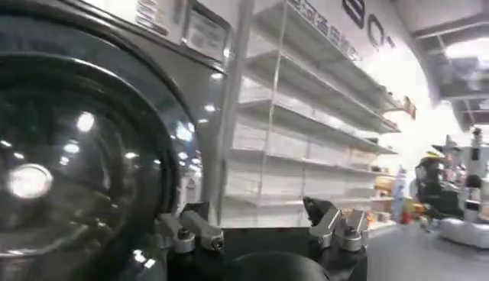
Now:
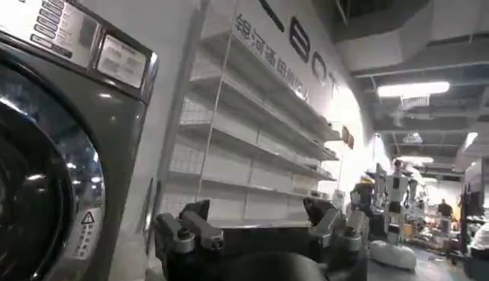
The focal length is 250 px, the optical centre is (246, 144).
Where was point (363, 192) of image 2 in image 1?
[429, 167]
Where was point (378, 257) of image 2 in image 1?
[451, 236]
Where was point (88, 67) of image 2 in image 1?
[180, 44]
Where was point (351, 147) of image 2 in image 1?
[413, 118]
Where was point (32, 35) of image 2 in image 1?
[137, 17]
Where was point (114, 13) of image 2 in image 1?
out of view
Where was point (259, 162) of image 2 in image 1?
[317, 136]
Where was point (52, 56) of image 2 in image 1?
[153, 35]
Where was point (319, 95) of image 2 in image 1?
[377, 62]
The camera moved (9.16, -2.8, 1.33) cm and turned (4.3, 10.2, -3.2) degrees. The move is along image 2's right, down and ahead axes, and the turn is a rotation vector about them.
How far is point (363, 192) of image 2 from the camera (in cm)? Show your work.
Match in image 1: (429, 167)
Lens distortion: small
Corrected for the turn = (429, 167) rotated by (-4.3, -10.2, 3.2) degrees = (368, 191)
Disparity in x = 368 - 363 = 5 px, too small to triangulate
Depth ≈ 359.1 cm
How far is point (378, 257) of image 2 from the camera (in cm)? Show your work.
Match in image 1: (451, 236)
Lens distortion: small
Corrected for the turn = (451, 236) rotated by (-4.3, -10.2, 3.2) degrees = (385, 255)
Disparity in x = 385 - 378 = 7 px, too small to triangulate
Depth ≈ 258.1 cm
